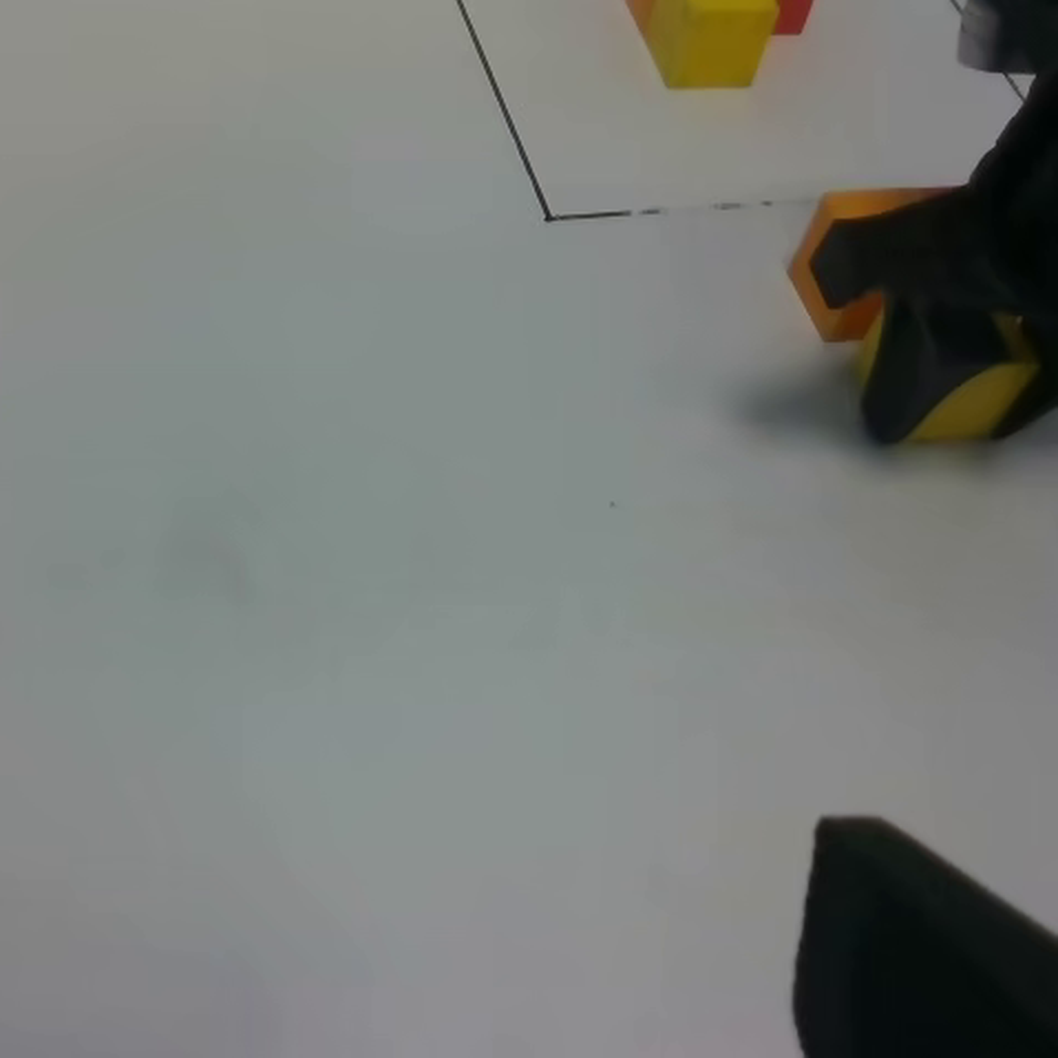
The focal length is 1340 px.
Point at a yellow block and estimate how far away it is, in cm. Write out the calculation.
Position in the image: (707, 43)
Edge pixels: (648, 43), (767, 43)
Size in the image = 767 - 648 = 119 px
True size ≈ 5.3 cm
Distance from the camera = focal length * true size / size in the image = 1340 * 5.3 / 119 = 59.7 cm
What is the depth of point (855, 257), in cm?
42.8
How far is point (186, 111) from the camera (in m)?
0.562
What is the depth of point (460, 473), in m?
0.454
